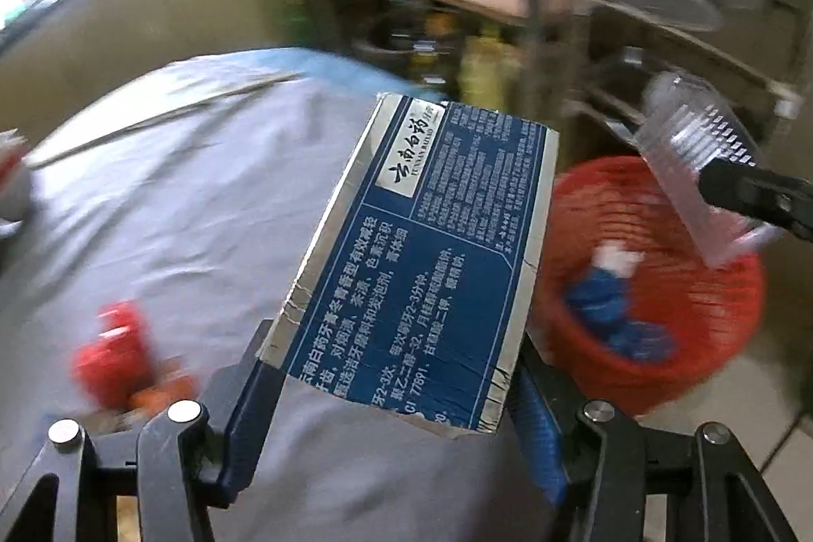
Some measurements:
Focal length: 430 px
Input: Estimate, in the real 3D scene, the distance from the flattened toothpaste box at (423, 257) to the red basket at (666, 292). Reply in plain English.
Output: The flattened toothpaste box at (423, 257) and the red basket at (666, 292) sit about 45.3cm from each other.
Input: The flattened toothpaste box at (423, 257) — how wide is it in reality? Reply in plain English.
Output: The real-world width of the flattened toothpaste box at (423, 257) is close to 5.3cm.
Input: Q: distance between the crumpled blue wrapper at (617, 319) and the tray at (693, 153)? Reply in plain English.
Output: The crumpled blue wrapper at (617, 319) and the tray at (693, 153) sit about 29.2cm from each other.
Input: Which is closer to the camera if you compare the flattened toothpaste box at (423, 257) and the crumpled blue wrapper at (617, 319)? Reply in plain English.
Output: Of the crumpled blue wrapper at (617, 319) and the flattened toothpaste box at (423, 257), the one nearer the lens is the flattened toothpaste box.
